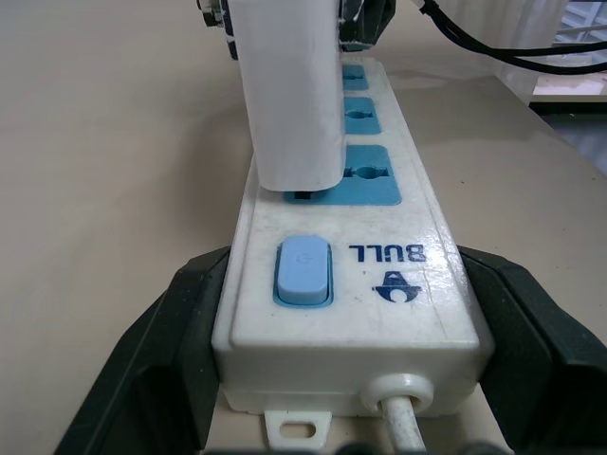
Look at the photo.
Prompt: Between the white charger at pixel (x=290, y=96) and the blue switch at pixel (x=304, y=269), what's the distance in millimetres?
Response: 38 mm

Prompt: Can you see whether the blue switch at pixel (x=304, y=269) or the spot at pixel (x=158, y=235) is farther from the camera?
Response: the spot at pixel (x=158, y=235)

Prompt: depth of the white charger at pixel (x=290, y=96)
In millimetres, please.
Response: 81 mm

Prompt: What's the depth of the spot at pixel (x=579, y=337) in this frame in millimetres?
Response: 61 mm

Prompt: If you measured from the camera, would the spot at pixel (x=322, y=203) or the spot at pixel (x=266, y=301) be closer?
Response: the spot at pixel (x=266, y=301)

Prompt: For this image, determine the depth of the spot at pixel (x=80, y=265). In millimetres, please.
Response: 127 mm

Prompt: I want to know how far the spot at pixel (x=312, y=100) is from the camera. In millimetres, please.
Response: 82 mm

